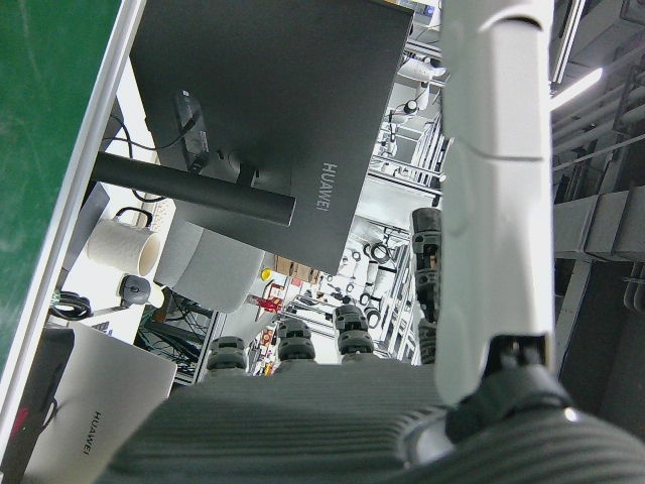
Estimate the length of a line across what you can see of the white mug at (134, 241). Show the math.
Actual size ≈ 11.7 cm
Opposite edges: (96, 227), (159, 250)
Apparent size = √((159 − 96)² + (250 − 227)²) = 67 px
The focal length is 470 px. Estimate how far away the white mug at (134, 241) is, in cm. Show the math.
Depth = focal length × actual size ÷ apparent size = 470 × 11.7 ÷ 67 = 82.1 cm
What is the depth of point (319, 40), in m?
0.465
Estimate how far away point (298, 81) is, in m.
0.511
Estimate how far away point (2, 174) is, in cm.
19.7
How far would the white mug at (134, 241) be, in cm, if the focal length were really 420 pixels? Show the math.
Depth = focal length × actual size ÷ apparent size = 420 × 11.7 ÷ 67 = 73.3 cm
